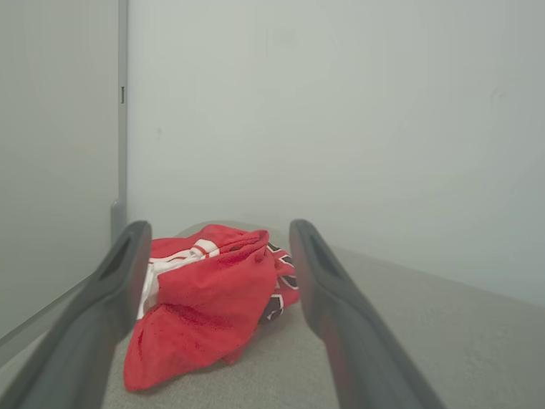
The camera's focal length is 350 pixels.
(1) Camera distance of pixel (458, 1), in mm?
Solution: 550
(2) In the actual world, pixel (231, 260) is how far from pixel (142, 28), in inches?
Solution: 25.0
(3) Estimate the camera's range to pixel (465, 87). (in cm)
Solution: 58.2
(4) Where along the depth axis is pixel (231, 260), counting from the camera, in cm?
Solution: 31.3
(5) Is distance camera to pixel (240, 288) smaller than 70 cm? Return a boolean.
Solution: true
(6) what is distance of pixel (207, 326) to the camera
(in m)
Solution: 0.294
